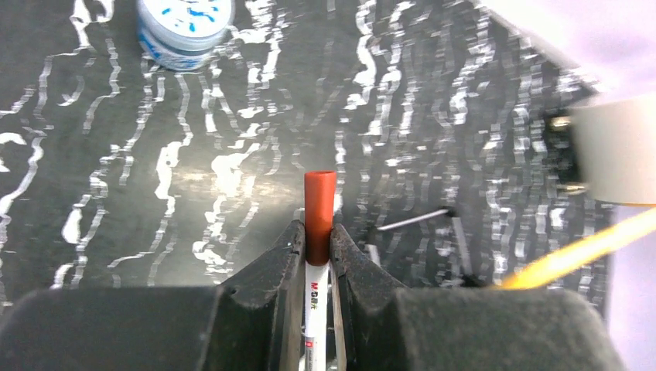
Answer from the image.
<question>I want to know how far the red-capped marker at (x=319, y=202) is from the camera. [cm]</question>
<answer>13.2 centimetres</answer>
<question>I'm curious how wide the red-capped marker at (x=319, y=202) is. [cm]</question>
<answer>1.1 centimetres</answer>
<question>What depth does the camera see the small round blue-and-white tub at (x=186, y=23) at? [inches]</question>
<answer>9.4 inches</answer>
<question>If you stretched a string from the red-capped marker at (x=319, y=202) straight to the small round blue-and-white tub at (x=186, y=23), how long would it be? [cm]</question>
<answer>19.1 centimetres</answer>
